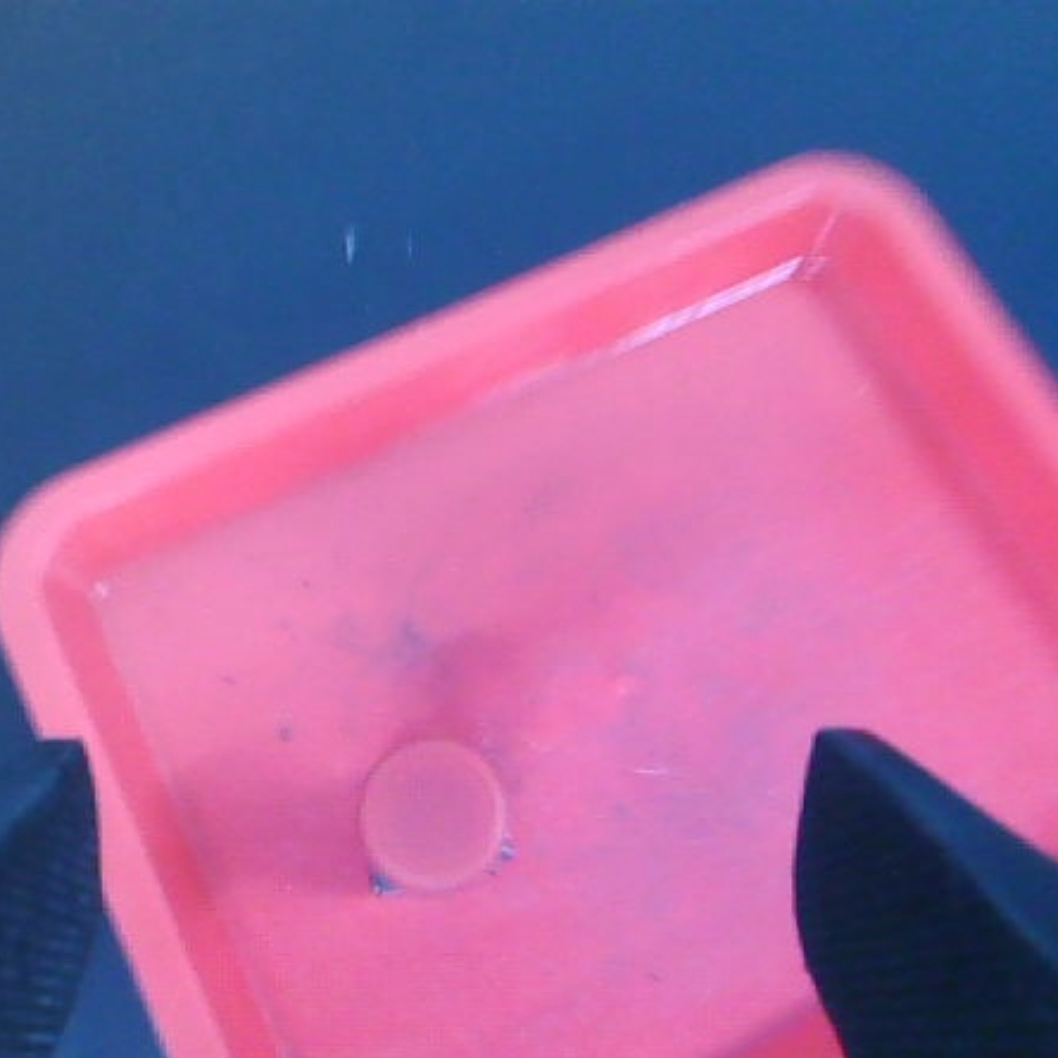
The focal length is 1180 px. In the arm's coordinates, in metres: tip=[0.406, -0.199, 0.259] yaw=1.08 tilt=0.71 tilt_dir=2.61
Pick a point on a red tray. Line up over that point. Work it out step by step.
Red tray: pixel (728, 486)
Spot straight below the gripper: (423, 885)
Error right in the picture ≈ 0.107 m
Error up in the picture ≈ 0.137 m
Picture right, in the arm's axes = (cos(yaw), sin(yaw)) = (cos(1.08), sin(1.08)) = (0.471, 0.882)
Picture up, in the arm's axes = (-sin(yaw), cos(yaw)) = (-0.882, 0.471)
Move = error right × picture right + error up × picture up = 0.107 × (0.471, 0.882) + 0.137 × (-0.882, 0.471) = (-0.070, 0.159) m
Goal = tip + move = (0.406, -0.199) + (-0.070, 0.159) = (0.336, -0.040) m
Length of the move = √((-0.070)² + 0.159²) = 0.174 m
Lined up before the move (within 0.02 m)? 0.174 ≥ 0.02, so no
